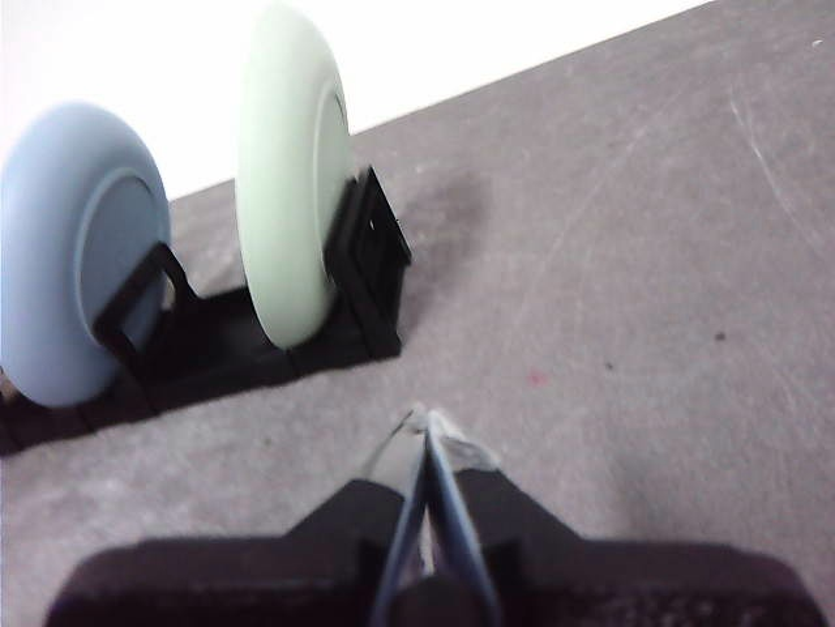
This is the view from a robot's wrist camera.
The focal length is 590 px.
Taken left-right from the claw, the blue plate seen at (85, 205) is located 19.7cm left.
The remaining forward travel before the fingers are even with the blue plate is 22.5cm.
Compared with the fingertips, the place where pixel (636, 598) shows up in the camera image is lower.
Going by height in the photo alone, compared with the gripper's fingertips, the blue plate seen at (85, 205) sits higher.
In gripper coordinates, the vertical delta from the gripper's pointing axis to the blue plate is 0.6cm up.
